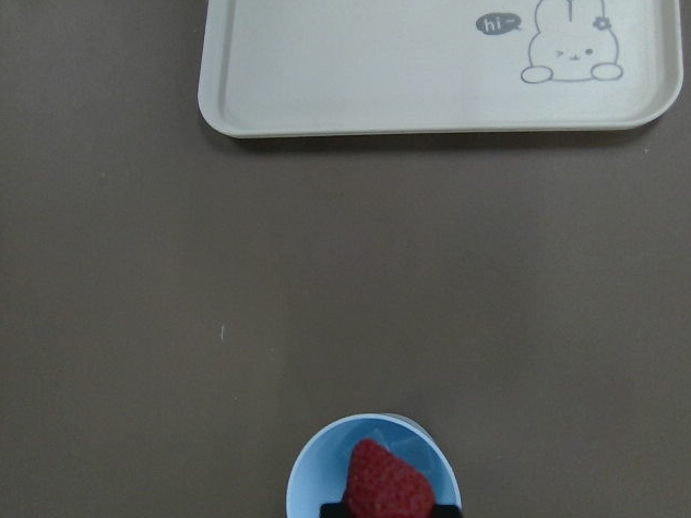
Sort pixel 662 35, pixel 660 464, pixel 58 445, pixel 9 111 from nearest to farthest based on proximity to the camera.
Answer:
pixel 660 464, pixel 662 35, pixel 58 445, pixel 9 111

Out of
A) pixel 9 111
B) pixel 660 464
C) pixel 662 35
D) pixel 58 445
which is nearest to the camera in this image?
pixel 660 464

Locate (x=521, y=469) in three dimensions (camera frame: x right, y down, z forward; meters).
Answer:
(0.099, 0.119, 0.286)

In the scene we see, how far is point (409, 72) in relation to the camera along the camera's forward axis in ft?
1.105

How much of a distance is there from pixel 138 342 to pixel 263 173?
0.474 ft

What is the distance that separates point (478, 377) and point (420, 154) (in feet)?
0.475

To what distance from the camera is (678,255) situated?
0.943 feet

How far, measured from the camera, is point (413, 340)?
30.9 centimetres

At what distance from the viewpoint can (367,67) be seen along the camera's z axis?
0.344 meters

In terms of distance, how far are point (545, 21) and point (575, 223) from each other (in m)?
0.134

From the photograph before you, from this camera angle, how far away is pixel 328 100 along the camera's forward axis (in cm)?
34.5

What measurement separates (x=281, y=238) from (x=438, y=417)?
0.494ft

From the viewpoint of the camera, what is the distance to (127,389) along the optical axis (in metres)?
0.342

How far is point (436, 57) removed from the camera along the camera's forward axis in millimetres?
335

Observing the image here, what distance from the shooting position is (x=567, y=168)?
30.8 cm

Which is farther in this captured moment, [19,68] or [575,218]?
[19,68]

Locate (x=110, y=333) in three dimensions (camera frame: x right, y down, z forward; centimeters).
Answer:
(-16.3, 5.2, 35.2)

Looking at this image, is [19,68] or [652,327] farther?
[19,68]

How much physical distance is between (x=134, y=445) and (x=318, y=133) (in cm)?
24.0

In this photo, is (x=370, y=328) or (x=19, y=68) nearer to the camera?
(x=370, y=328)

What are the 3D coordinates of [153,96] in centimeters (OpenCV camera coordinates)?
(-14.3, -12.1, 37.6)

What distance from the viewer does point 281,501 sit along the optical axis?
0.309 metres

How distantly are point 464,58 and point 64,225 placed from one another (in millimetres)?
308
